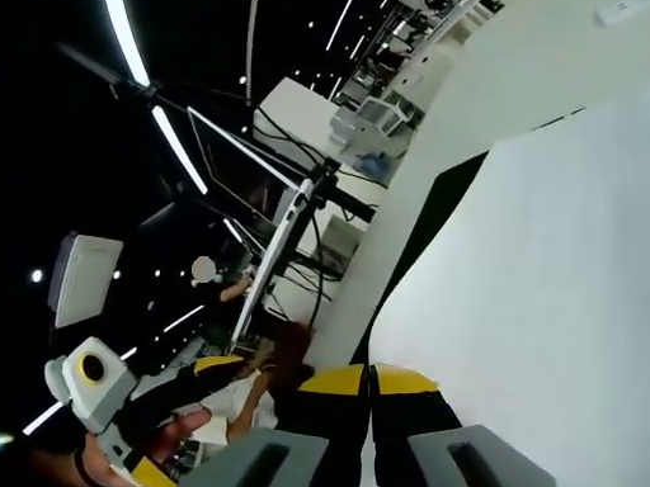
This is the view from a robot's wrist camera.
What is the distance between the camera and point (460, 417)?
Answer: About 10.1cm.
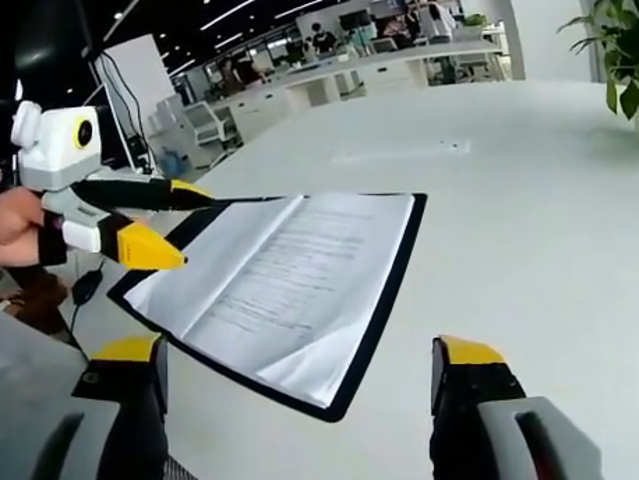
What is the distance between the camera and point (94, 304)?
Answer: About 42.3cm.
